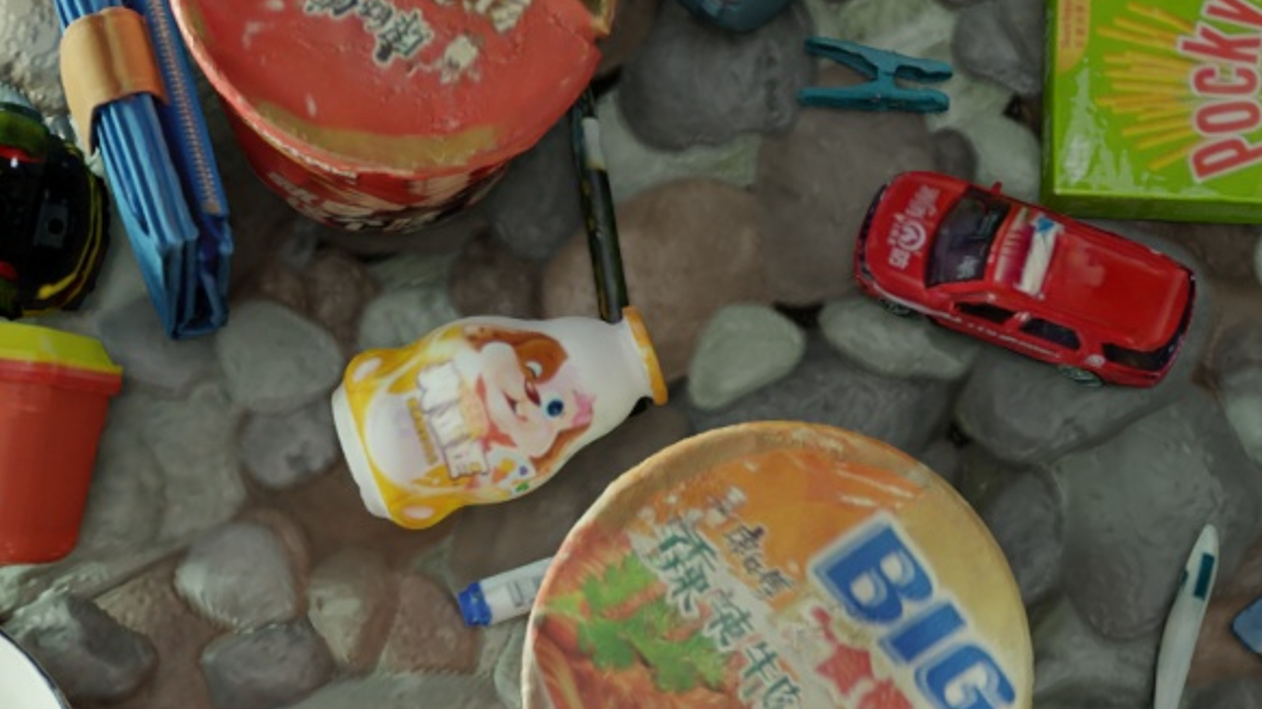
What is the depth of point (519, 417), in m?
0.641
